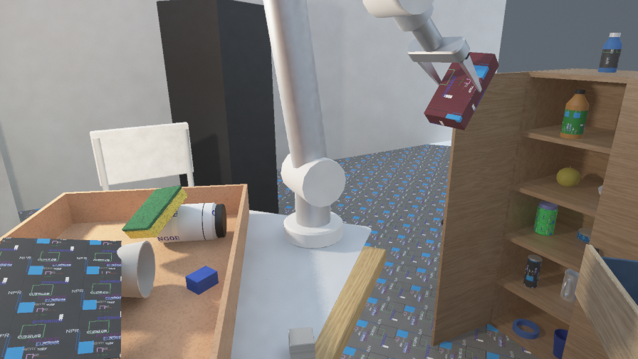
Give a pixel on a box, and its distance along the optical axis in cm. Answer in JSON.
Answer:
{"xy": [461, 92], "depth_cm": 87.7}

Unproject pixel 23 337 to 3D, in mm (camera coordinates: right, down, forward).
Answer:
(-325, 173, 433)

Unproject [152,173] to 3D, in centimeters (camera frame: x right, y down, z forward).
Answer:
(-80.6, -2.9, 190.2)

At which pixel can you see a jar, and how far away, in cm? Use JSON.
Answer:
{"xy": [195, 224], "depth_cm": 76.3}

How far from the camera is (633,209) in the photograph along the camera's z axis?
119.2 centimetres

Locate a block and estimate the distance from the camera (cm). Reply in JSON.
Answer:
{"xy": [301, 343], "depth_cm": 48.4}

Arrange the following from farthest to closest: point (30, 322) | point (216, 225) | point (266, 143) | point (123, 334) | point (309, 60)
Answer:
point (266, 143), point (216, 225), point (309, 60), point (123, 334), point (30, 322)

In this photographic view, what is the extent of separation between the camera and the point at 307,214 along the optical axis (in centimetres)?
77.4

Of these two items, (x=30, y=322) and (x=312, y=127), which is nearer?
(x=30, y=322)

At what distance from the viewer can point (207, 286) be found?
0.640m

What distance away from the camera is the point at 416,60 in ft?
2.801

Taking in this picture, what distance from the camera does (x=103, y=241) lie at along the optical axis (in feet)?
1.984

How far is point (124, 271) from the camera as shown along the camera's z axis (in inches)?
22.75

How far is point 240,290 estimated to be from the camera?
25.28 inches

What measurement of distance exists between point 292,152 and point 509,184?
3.769 feet

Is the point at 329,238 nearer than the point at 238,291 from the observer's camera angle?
No

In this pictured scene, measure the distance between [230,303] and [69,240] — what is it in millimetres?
268

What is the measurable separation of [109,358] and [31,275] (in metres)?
0.167

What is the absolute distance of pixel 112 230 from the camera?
0.852m

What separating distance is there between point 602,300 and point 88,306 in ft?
3.042
